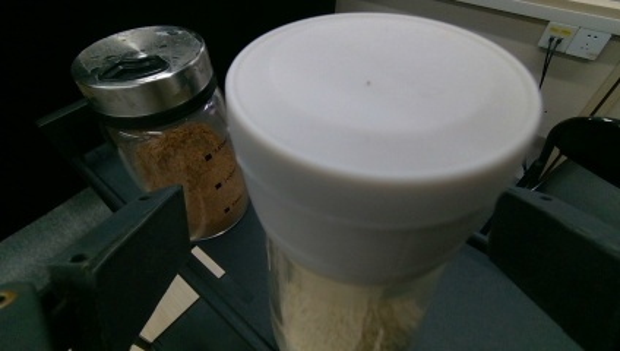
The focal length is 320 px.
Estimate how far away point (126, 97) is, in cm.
13.6
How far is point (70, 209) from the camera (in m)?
1.413
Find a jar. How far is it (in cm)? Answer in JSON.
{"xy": [142, 73], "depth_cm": 13.9}
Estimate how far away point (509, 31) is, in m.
1.253
